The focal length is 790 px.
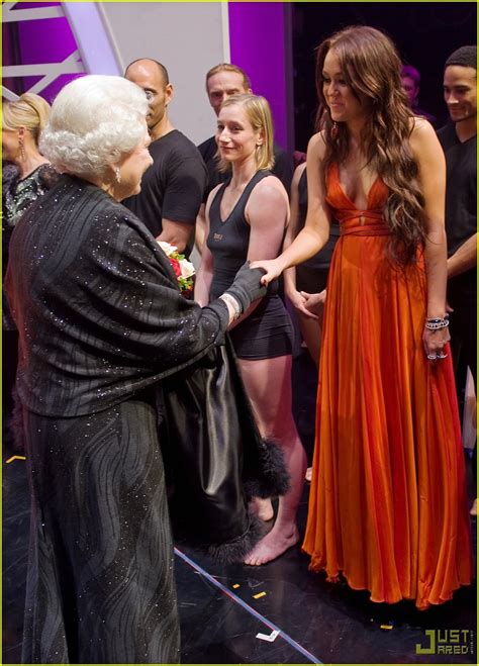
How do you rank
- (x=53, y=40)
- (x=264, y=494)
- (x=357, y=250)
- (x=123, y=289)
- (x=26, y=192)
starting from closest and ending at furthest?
(x=123, y=289) < (x=264, y=494) < (x=357, y=250) < (x=26, y=192) < (x=53, y=40)

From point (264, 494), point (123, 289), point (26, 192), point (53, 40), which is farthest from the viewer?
point (53, 40)

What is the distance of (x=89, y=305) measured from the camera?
182cm

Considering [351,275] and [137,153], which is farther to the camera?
[351,275]

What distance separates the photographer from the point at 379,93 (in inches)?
102

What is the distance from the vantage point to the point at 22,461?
4.51 m

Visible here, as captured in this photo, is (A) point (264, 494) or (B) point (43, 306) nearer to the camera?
(B) point (43, 306)

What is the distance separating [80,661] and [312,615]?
110 cm

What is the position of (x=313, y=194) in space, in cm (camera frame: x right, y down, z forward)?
(27, -51, 294)

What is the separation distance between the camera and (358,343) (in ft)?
9.29

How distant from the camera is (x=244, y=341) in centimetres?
312

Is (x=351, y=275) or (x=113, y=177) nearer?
(x=113, y=177)

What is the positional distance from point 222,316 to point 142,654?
0.88 metres

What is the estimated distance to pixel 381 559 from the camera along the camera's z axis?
112 inches

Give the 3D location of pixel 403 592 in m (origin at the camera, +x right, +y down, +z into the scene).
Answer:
(0.59, 0.94, 2.87)

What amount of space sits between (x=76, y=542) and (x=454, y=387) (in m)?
1.48

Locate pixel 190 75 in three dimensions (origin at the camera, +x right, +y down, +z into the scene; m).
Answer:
(-0.30, -1.58, 4.88)

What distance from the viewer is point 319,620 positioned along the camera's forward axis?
287 cm

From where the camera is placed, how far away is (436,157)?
2.61m

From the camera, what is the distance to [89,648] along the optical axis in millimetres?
2018

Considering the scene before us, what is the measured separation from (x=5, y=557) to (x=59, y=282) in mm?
2074

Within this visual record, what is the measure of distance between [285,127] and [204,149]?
198 centimetres

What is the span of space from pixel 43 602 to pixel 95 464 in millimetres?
439
